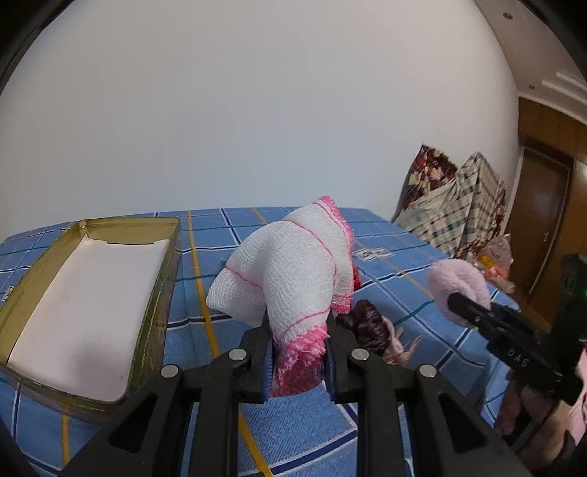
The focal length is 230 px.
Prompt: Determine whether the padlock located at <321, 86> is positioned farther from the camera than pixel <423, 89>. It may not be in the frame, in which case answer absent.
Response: absent

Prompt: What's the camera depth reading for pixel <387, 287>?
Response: ~12.2 inches

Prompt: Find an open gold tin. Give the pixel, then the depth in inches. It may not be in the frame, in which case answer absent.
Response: <167, 279>, 8.0 inches

